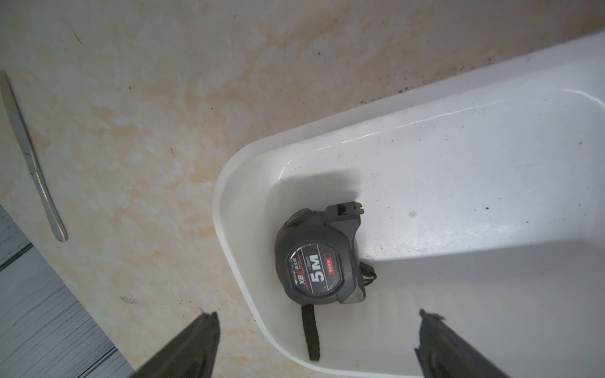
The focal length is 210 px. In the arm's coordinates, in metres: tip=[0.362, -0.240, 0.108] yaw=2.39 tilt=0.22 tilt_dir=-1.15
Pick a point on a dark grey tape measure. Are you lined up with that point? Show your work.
Dark grey tape measure: at (315, 258)
Spot straight below the gripper: (326, 248)
Error right in the image ≈ -0.007 m
Error up in the image ≈ -0.008 m
Image right, in the arm's axes = (cos(yaw), sin(yaw)) = (cos(2.39), sin(2.39)) = (-0.731, 0.683)
Image up, in the arm's axes = (-sin(yaw), cos(yaw)) = (-0.683, -0.731)
Move = error right * image right + error up * image up = -0.007 * (-0.731, 0.683) + (-0.008) * (-0.683, -0.731) = (0.011, 0.001) m
Target = tip + move = (0.362, -0.240) + (0.011, 0.001) = (0.373, -0.239) m
Length of the move = sqrt(0.011^2 + 0.001^2) = 0.011 m
Lined up (within 0.02 m)? 0.011 < 0.02, so yes
